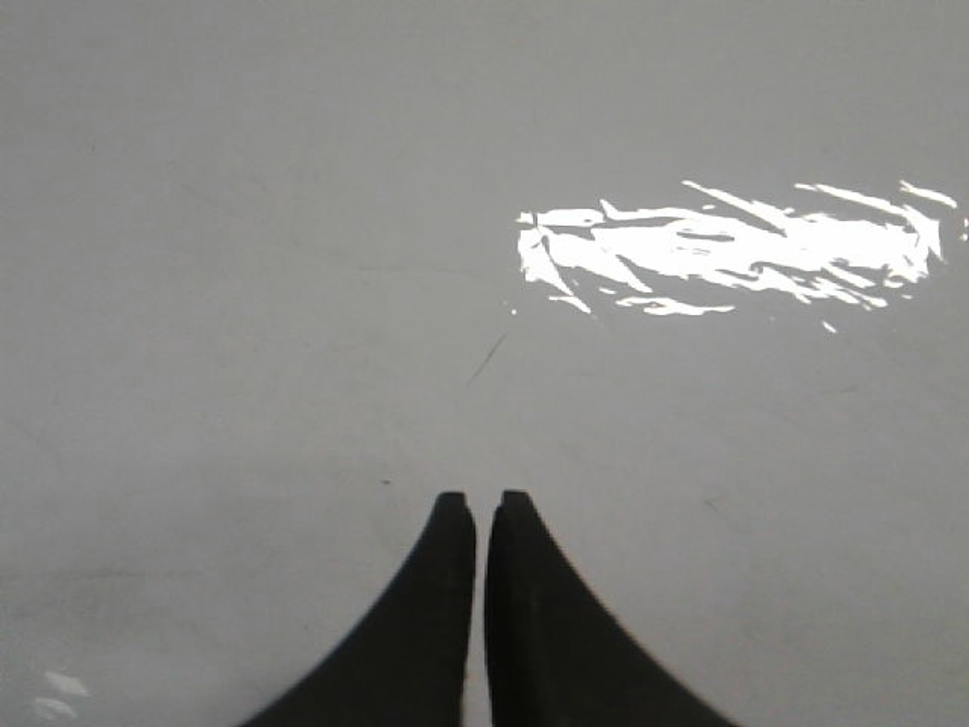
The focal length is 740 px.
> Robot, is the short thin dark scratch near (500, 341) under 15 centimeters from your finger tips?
Yes.
